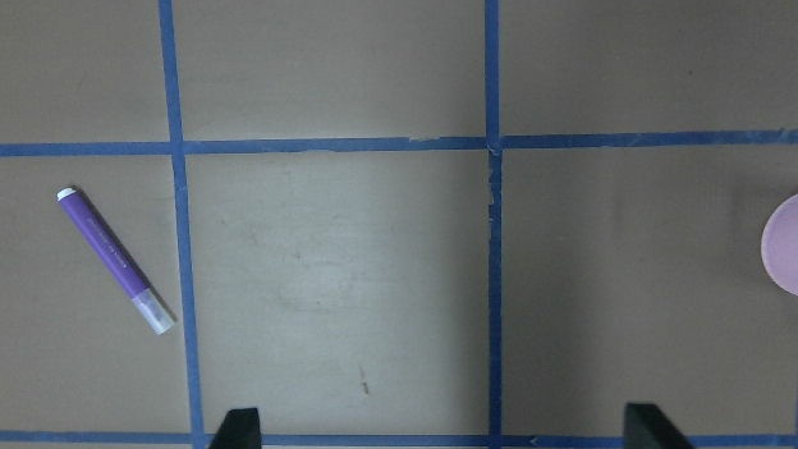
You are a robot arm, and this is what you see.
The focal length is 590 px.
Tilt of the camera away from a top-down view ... 10 deg
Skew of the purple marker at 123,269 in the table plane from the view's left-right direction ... 57 deg
